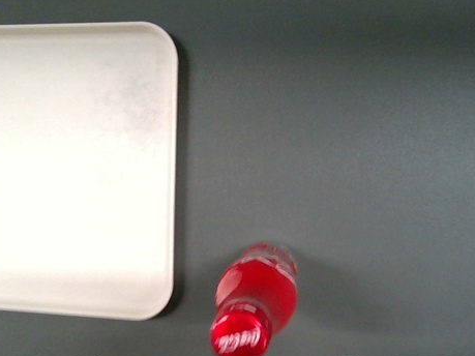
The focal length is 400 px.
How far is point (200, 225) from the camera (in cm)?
35.9
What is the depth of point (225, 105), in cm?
35.0
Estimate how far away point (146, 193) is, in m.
0.36
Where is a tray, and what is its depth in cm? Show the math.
Pixel: (40, 125)
Edge pixels: (40, 25), (40, 312)
Size in the image = 312 - 25 = 287 px
Physical size ≈ 26.7 cm
Distance from the camera = focal length · physical size / size in the image = 400 · 26.7 / 287 = 37.2 cm
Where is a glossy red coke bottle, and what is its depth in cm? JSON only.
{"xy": [240, 299], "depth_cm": 19.4}
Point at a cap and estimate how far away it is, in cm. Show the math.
Pixel: (240, 332)
Edge pixels: (211, 333), (271, 333)
Size in the image = 271 - 211 = 60 px
Physical size ≈ 2.7 cm
Distance from the camera = focal length · physical size / size in the image = 400 · 2.7 / 60 = 18.0 cm
